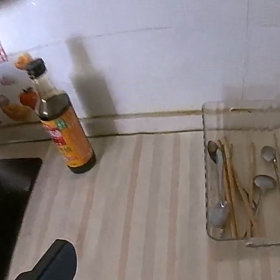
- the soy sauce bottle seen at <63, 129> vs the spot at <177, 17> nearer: spot at <177, 17>
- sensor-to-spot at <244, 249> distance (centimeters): 38.9
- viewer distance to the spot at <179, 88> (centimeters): 51.8
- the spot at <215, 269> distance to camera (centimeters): 38.0
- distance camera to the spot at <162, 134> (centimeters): 58.5
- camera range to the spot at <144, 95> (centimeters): 54.1
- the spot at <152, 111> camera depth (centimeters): 57.0
